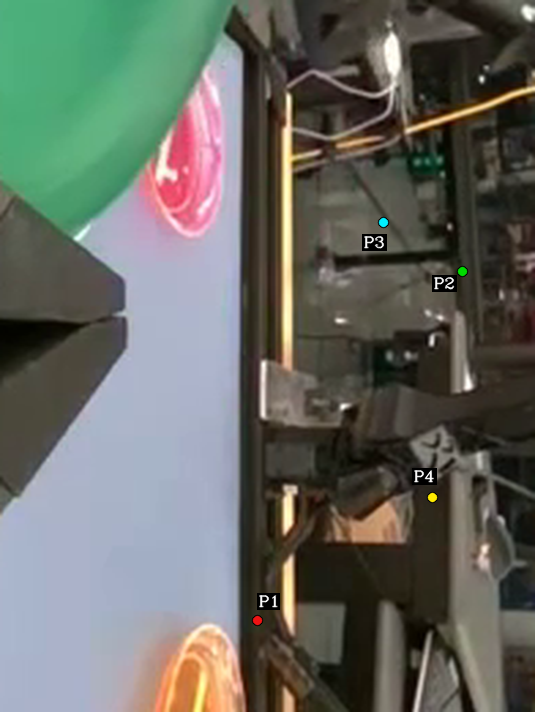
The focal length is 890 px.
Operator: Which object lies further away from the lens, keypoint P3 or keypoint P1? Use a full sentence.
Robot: Between keypoint P3 and keypoint P1, the one lying at greater depth is keypoint P3.
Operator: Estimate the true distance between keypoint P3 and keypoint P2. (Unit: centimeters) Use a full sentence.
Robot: Keypoint P3 and keypoint P2 sit about 38.9 centimeters from each other.
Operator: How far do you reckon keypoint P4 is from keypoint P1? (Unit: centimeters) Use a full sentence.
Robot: The actual distance between keypoint P4 and keypoint P1 is close to 43.4 centimeters.
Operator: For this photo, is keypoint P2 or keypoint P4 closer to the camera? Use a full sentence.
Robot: Comparing how far keypoint P2 and keypoint P4 are from the camera, the nearer is keypoint P4.
